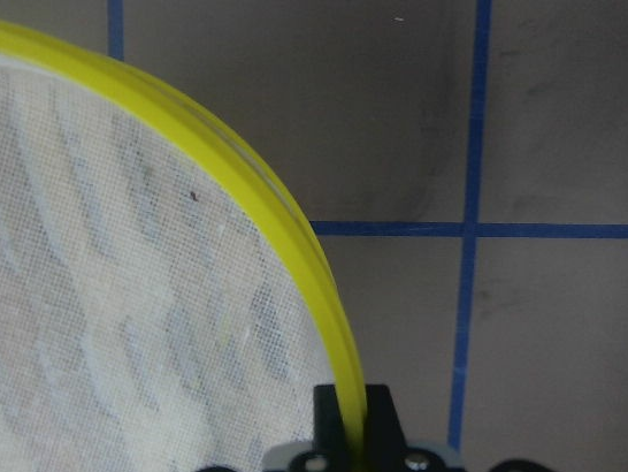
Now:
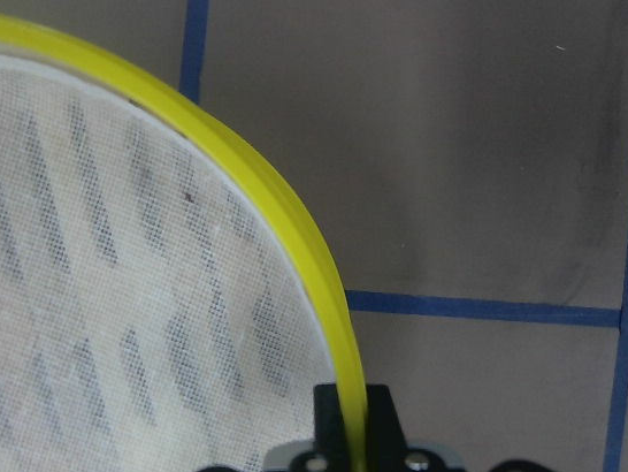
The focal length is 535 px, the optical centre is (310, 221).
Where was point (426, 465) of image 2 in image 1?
on the gripper
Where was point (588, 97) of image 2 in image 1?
[425, 56]
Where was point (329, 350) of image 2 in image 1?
moved
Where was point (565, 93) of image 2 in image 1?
[405, 55]
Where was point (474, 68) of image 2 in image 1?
[328, 42]
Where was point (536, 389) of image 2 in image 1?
[396, 285]
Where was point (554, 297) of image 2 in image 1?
[406, 216]
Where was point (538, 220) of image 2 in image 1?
[389, 157]
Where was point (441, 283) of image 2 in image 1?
[314, 209]
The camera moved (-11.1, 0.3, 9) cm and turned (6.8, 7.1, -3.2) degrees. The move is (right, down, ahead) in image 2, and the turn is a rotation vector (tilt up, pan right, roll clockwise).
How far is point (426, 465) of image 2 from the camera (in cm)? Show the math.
Same point in image 1: it moves with the camera, so can't triangulate
Depth by eye ≈ 11.1 cm
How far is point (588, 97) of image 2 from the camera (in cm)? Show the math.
Same point in image 1: (425, 56)
Lens distortion: small
With the camera's turn undone = (425, 56) rotated by (-6.8, -7.1, 3.2) degrees = (362, 130)
Shift in x = 362 − 588 = -226 px
Pixels from centre = 362 − 310 = 52 px
Depth = (focal length × move right − pixels from centre × move ahead) / shift = (535 × (-11.1) − 52 × 9) / (-226) = (-5938.5 − 468) / (-226) = -6406.5 / (-226) = 28.3 cm
